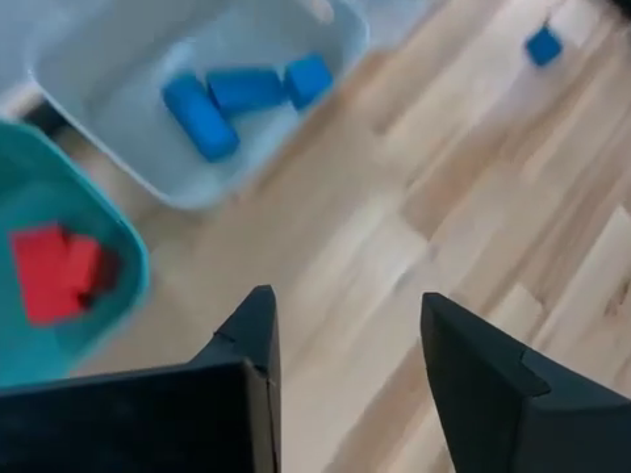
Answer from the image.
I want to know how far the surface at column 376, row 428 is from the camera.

roughly 33.1 cm

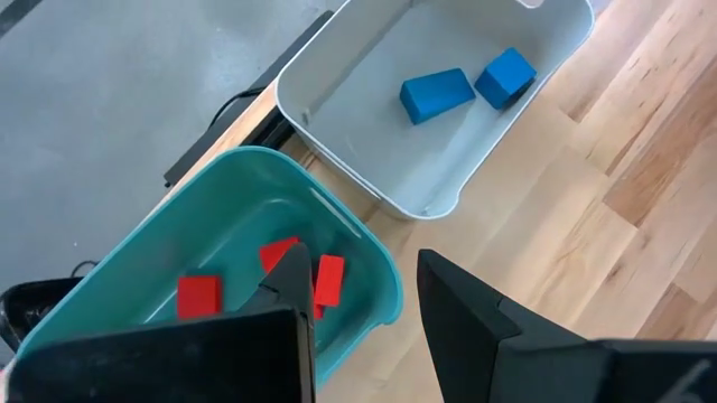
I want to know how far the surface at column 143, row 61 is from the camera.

roughly 120.3 cm

